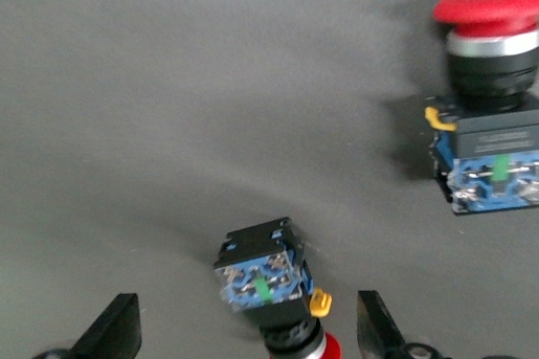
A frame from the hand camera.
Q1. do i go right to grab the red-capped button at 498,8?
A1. yes

